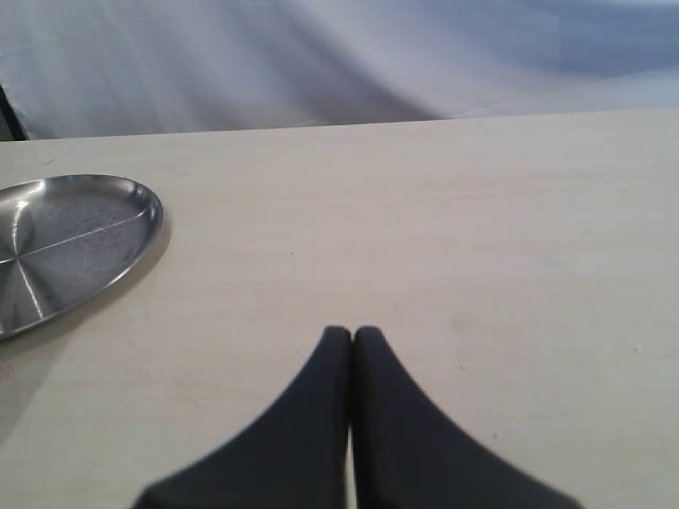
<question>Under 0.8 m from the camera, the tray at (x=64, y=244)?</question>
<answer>Yes</answer>
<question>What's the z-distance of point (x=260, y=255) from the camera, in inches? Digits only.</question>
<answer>16.9</answer>
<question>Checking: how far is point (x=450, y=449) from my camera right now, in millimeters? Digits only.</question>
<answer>66</answer>
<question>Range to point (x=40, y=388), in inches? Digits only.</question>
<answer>13.2</answer>
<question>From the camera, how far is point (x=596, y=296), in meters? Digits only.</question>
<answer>0.361</answer>
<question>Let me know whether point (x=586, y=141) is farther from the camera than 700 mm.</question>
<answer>No</answer>
